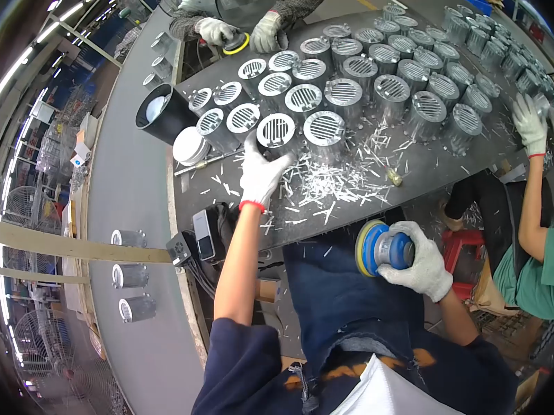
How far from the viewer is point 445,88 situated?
0.34 metres

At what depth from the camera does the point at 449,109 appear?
355mm

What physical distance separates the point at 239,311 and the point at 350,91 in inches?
20.30

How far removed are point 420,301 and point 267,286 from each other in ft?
3.00

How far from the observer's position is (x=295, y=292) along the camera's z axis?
0.60 m

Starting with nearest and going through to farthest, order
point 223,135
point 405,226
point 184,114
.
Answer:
point 405,226, point 223,135, point 184,114

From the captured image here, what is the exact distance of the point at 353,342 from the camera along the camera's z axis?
0.29 meters

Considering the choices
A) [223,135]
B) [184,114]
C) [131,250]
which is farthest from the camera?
[184,114]

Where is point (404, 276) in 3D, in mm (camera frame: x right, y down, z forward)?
(215, 118, 300)

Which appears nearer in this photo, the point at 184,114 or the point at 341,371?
the point at 341,371

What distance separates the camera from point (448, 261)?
0.83 m

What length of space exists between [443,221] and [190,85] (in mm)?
1533

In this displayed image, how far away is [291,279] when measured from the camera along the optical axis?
633mm

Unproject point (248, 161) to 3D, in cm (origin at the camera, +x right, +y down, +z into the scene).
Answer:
(-5.9, -9.6, 43.4)

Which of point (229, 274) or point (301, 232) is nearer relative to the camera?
point (229, 274)

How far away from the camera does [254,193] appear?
40.6cm

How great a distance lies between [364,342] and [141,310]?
691 millimetres

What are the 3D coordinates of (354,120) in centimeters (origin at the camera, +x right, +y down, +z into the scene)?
(19.0, -21.4, 46.8)

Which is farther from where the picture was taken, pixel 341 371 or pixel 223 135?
pixel 223 135

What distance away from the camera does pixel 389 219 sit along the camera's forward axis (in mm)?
616

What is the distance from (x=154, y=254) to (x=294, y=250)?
422 mm

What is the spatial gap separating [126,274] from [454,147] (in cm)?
103.8

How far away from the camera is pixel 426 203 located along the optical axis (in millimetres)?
1079
